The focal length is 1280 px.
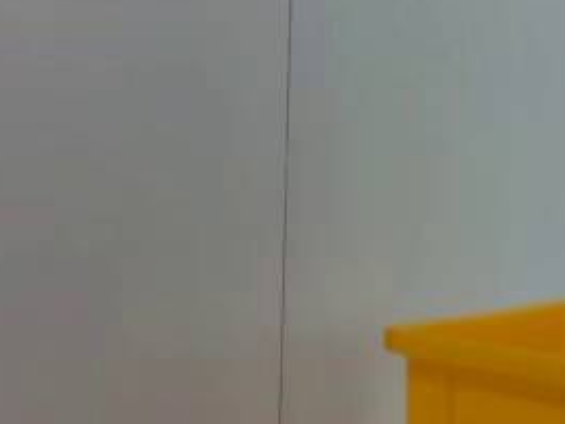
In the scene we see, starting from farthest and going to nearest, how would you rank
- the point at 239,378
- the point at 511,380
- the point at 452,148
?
1. the point at 452,148
2. the point at 239,378
3. the point at 511,380

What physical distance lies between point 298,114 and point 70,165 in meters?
0.140

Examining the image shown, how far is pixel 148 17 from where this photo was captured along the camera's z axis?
576 mm

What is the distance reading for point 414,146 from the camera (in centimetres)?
71.4

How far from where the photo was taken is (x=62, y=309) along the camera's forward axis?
556 mm

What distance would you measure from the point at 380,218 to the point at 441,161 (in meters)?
0.061

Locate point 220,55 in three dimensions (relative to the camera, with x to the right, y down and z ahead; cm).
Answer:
(-2.9, -7.4, 60.7)

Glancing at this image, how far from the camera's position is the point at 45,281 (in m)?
0.549

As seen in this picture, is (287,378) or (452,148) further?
(452,148)

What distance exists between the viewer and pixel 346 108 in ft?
2.206

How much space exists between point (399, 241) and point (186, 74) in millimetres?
180

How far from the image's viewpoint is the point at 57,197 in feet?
1.805

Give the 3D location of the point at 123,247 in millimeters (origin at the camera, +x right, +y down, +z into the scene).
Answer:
(-71, 16, 576)

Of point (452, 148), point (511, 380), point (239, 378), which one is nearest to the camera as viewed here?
point (511, 380)

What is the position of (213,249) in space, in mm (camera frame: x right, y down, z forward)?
(-33, 18, 616)

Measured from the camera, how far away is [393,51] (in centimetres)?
69.6

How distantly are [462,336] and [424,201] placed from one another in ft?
0.524

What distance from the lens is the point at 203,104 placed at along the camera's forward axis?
602mm

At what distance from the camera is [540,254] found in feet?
2.665

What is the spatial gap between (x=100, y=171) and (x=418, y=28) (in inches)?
8.99

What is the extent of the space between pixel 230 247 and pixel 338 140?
91 millimetres

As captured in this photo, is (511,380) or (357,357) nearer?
(511,380)

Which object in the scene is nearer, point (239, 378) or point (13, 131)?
point (13, 131)
